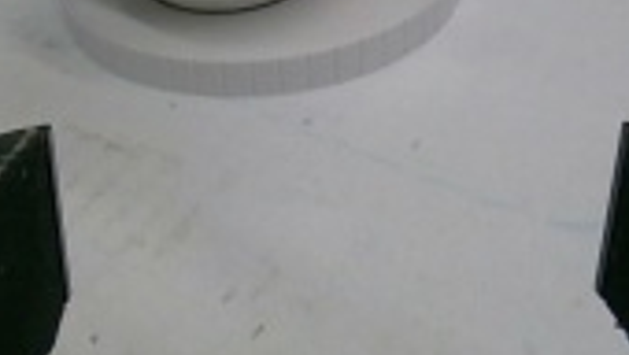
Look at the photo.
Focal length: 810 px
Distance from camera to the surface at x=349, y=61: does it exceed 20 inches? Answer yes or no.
no

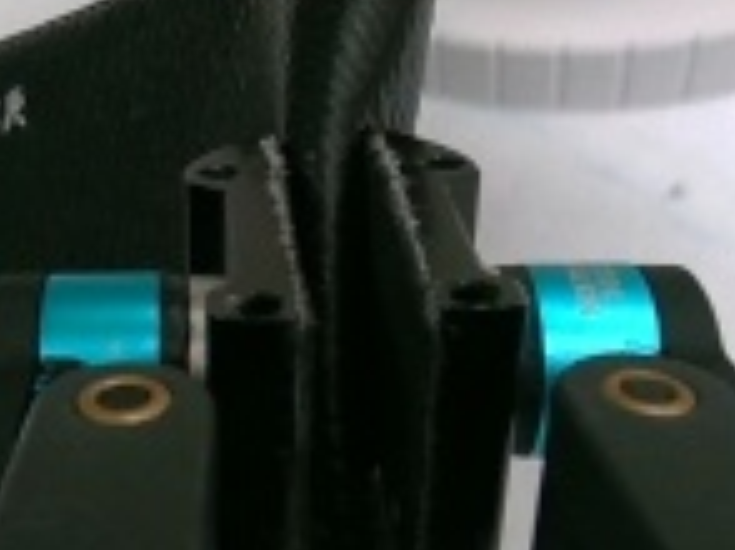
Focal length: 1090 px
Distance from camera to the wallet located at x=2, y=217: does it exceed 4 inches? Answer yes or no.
yes

